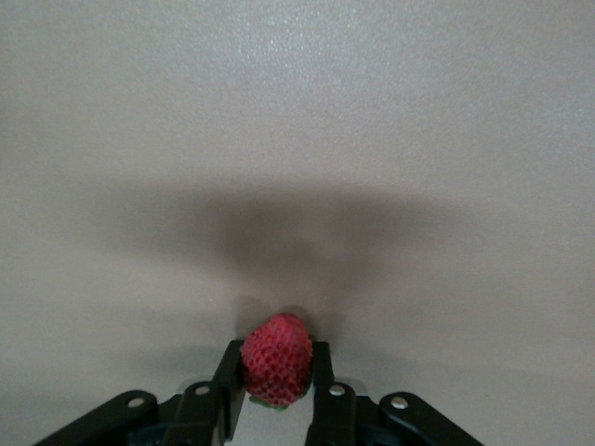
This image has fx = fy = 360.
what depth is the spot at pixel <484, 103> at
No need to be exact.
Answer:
5 in
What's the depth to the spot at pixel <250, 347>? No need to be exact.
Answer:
5 in
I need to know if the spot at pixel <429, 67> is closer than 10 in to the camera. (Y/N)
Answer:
Y
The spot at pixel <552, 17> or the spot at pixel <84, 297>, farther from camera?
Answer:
the spot at pixel <84, 297>
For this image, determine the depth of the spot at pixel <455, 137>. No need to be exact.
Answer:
5 in
